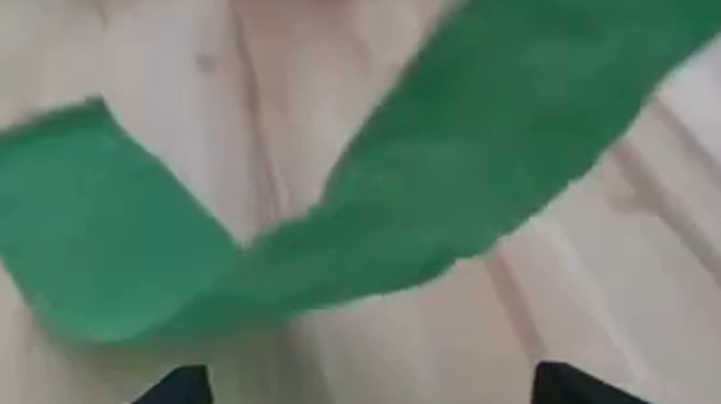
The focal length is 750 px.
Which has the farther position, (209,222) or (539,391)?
(209,222)

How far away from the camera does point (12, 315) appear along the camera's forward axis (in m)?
0.320

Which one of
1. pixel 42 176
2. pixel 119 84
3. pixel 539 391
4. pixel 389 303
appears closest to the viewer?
pixel 539 391

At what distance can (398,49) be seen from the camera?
533 mm

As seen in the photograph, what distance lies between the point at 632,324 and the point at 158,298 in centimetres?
22.4

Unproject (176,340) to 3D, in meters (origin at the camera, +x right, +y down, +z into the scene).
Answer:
(-0.081, 0.061, 0.321)

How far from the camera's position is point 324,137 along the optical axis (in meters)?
0.446

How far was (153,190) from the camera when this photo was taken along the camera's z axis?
38.8 cm

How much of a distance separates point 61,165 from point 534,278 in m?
0.254

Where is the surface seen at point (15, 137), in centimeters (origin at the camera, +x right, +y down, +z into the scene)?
(-19.2, -3.6, 40.6)

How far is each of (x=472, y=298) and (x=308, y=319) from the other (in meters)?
0.082

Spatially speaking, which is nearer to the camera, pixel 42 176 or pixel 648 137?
pixel 42 176

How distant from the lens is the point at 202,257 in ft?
1.164

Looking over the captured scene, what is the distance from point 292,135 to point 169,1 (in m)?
0.177

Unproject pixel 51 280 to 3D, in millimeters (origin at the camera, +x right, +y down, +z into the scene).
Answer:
(-143, 36, 335)

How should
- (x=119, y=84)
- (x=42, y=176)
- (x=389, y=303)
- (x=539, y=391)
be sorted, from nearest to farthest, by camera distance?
(x=539, y=391) < (x=389, y=303) < (x=42, y=176) < (x=119, y=84)

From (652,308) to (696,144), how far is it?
15.7 centimetres

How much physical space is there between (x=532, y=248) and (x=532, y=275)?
21 mm

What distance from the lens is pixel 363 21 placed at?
555mm

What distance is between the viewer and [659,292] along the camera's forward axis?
382mm

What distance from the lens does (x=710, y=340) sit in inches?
14.23

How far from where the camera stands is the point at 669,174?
1.506 ft

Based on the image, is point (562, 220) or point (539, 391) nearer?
point (539, 391)
